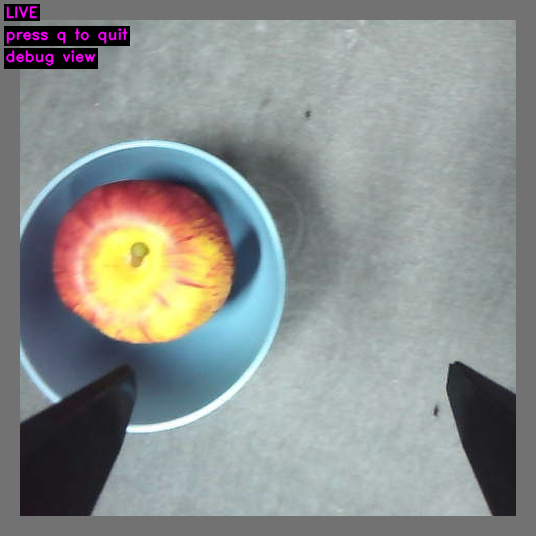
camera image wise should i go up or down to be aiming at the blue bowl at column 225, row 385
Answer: down
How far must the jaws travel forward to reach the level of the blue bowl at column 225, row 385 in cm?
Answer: 5.8cm
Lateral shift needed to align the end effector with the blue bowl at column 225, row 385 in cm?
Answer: left: 2.8cm
